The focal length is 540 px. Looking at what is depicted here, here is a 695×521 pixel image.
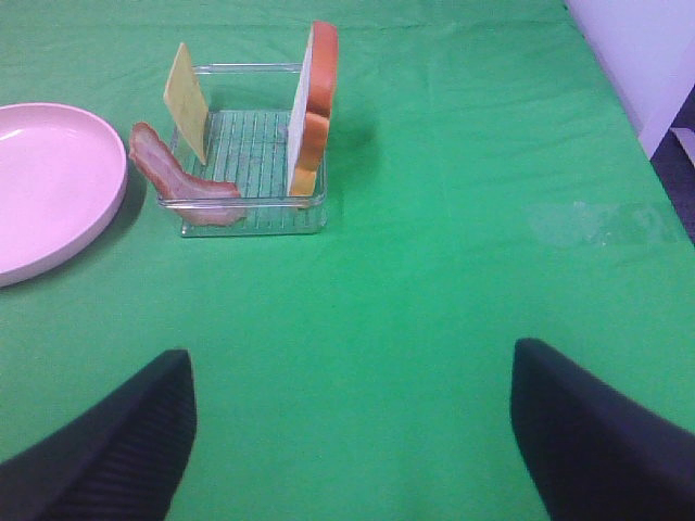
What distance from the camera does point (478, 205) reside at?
19.27 inches

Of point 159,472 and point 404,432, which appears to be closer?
point 159,472

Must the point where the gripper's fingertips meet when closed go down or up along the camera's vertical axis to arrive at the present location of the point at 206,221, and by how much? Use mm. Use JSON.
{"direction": "up", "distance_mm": 48}

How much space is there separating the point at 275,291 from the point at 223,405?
9.6 cm

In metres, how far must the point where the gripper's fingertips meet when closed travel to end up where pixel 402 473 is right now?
0.251

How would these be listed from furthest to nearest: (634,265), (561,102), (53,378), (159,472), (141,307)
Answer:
(561,102) → (634,265) → (141,307) → (53,378) → (159,472)

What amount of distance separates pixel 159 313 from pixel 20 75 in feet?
1.221

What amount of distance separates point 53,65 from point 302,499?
544 mm

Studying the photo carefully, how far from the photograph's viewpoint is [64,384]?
0.375m

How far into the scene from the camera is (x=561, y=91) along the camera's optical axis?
0.602m

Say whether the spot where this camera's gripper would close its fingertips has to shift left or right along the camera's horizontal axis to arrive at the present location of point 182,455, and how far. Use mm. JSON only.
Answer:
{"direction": "left", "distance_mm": 34}

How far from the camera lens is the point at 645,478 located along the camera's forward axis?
0.072m

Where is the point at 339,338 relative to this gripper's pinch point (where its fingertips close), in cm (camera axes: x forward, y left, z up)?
(28.1, 0.6, -4.0)

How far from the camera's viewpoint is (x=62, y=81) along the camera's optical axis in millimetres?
596

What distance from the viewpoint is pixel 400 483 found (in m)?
0.338

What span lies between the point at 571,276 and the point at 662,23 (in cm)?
29.7

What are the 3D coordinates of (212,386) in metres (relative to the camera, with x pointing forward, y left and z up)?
(0.376, 0.093, -0.101)

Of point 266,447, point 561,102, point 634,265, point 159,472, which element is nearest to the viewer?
point 159,472

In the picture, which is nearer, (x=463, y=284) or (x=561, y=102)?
(x=463, y=284)

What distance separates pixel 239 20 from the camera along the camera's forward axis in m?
0.687

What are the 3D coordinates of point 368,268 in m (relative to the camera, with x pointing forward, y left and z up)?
(0.443, -0.017, -0.022)

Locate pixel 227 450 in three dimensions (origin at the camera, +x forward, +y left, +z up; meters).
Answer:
(0.349, 0.076, -0.134)

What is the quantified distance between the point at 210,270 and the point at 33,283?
0.135m

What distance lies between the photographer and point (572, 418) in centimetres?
9.3

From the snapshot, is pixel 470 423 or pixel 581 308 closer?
pixel 470 423

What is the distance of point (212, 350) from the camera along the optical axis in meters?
0.394

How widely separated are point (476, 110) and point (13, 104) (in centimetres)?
48.5
